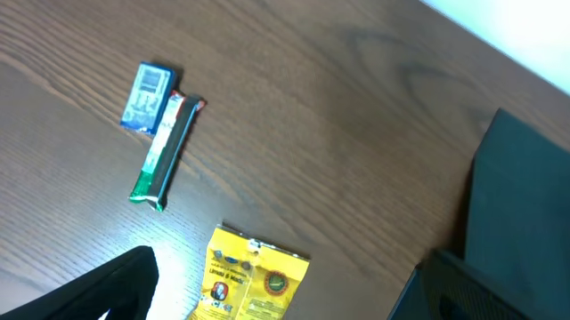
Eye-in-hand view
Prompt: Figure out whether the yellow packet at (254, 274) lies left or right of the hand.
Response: Left

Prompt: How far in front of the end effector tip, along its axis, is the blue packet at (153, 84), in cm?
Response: Roughly 25.6 centimetres

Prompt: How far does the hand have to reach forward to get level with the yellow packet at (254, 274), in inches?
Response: Roughly 6.3 inches

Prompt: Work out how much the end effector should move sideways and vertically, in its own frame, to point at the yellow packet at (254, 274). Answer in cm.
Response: Left by 3.7 centimetres, down by 18.2 centimetres

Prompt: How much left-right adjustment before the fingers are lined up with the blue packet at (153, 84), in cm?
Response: Left by 15.0 centimetres

